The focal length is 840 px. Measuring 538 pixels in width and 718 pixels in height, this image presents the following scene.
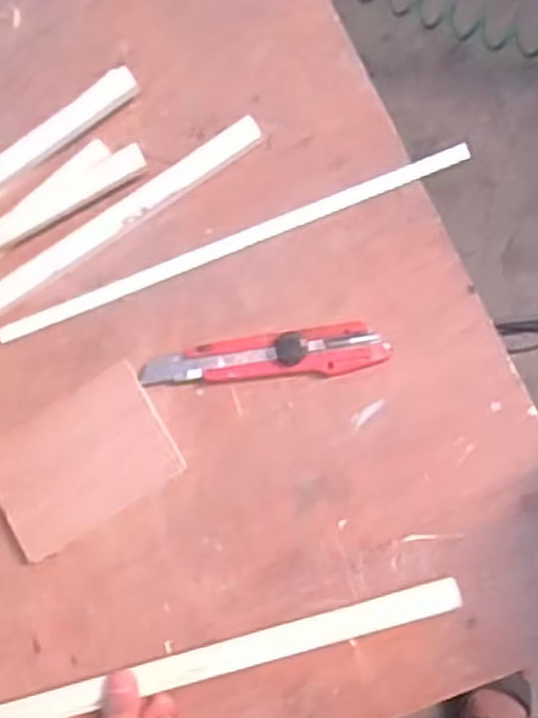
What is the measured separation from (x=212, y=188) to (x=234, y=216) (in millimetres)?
26

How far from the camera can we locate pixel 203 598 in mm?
547

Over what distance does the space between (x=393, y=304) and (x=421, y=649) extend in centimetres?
22.6

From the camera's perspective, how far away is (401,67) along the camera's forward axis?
1.44m

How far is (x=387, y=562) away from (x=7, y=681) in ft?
0.89

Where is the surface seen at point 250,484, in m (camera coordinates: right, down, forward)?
(-0.013, 0.086, 0.562)

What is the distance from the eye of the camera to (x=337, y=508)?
0.55 meters

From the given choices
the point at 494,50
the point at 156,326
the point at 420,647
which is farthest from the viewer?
the point at 494,50

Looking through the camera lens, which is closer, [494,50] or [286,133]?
[286,133]

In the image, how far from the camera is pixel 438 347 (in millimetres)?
568

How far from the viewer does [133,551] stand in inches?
22.09

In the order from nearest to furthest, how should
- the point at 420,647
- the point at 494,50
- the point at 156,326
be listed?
the point at 420,647, the point at 156,326, the point at 494,50

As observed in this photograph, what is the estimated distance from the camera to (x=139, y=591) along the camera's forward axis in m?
0.55

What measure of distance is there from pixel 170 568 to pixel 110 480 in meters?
0.07

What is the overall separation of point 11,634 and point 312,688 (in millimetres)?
211

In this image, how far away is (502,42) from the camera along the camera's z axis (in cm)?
143.5

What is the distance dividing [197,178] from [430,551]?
30.6 cm

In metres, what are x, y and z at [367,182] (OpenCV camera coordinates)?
(0.066, -0.115, 0.594)

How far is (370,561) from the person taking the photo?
1.764 ft

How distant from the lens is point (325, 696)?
0.52 metres

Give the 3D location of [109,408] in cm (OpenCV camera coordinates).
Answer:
(-11.2, 3.7, 58.6)

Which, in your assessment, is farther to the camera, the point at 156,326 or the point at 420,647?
the point at 156,326
